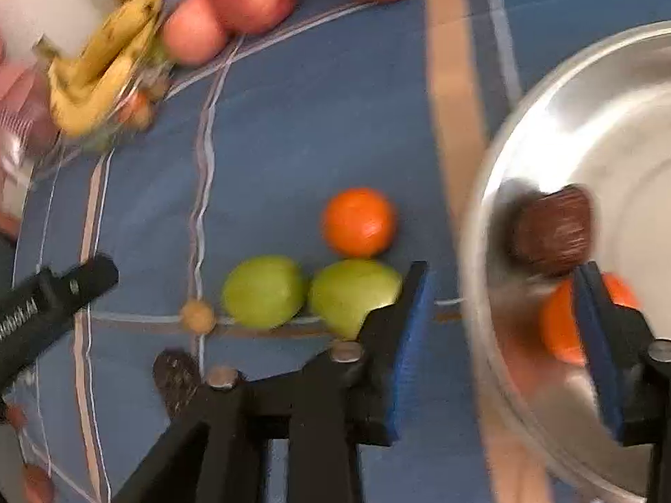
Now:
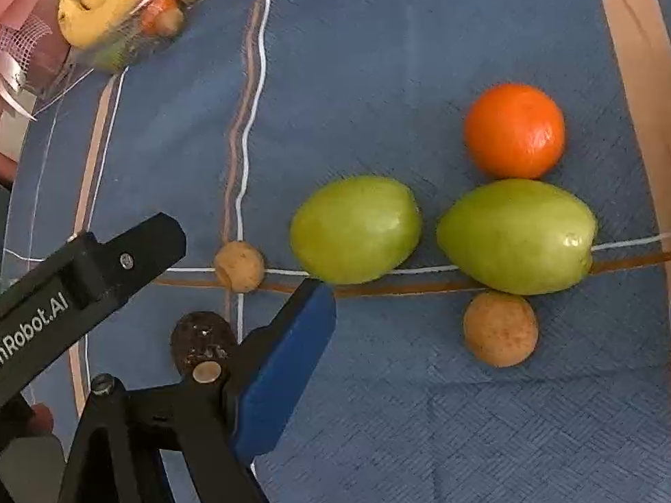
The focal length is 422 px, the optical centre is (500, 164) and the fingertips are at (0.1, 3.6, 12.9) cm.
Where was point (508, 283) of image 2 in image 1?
[344, 330]
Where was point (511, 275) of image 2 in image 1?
[343, 325]
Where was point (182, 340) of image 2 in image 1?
[160, 369]
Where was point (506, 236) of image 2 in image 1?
[334, 300]
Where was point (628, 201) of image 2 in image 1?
[439, 272]
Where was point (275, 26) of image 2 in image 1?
[218, 131]
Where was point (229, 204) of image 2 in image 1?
[191, 271]
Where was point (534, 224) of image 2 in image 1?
[349, 292]
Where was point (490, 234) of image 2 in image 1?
[328, 298]
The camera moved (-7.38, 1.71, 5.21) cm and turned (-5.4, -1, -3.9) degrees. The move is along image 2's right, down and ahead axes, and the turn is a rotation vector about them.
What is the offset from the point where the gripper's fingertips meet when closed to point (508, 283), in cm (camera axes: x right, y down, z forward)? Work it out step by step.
Same point in image 1: (344, 330)
Lens distortion: too large to triangulate
Estimated depth ≈ 12.8 cm
Right of the camera = (x − centre x) × depth ÷ focal length = (508 − 500) × 12.8 ÷ 422 = 0.2 cm
Down from the camera = (y − centre y) × depth ÷ focal length = (283 − 164) × 12.8 ÷ 422 = 3.6 cm
Offset = (right, down, depth) − fingertips = (0.2, 3.6, 12.8) − (0.1, 3.6, 12.9) = (0.1, 0.0, -0.1) cm
Between the fingers? yes
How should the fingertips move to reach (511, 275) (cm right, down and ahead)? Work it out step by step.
Same point in image 1: (343, 325)
Lens distortion: too large to triangulate
Estimated depth ≈ 12.6 cm
Right of the camera = (x − centre x) × depth ÷ focal length = (511 − 500) × 12.6 ÷ 422 = 0.3 cm
Down from the camera = (y − centre y) × depth ÷ focal length = (275 − 164) × 12.6 ÷ 422 = 3.3 cm
Offset = (right, down, depth) − fingertips = (0.3, 3.3, 12.6) − (0.1, 3.6, 12.9) = (0.2, -0.3, -0.3) cm
Between the fingers? yes
